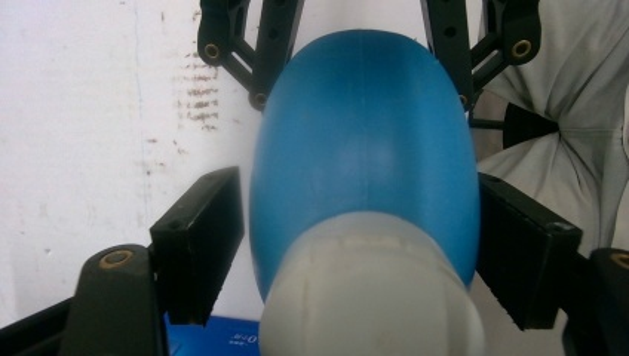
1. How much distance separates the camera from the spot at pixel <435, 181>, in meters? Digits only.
0.068
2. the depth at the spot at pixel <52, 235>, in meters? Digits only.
0.336
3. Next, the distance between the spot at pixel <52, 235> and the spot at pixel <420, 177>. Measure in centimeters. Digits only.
40.6
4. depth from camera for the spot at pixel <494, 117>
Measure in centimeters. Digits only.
77.2
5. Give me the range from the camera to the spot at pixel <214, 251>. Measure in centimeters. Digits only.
8.1
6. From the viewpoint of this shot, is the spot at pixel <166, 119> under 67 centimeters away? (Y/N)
Y.
